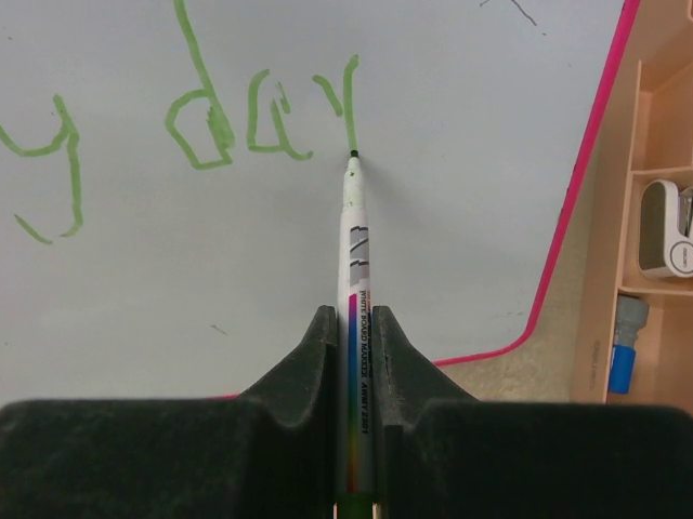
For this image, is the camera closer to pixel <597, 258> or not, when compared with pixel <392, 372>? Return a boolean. False
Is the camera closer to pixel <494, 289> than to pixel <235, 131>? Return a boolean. False
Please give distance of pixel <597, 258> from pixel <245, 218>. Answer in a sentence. The vector from pixel <597, 258> to pixel <245, 218> has a length of 25.1 centimeters.
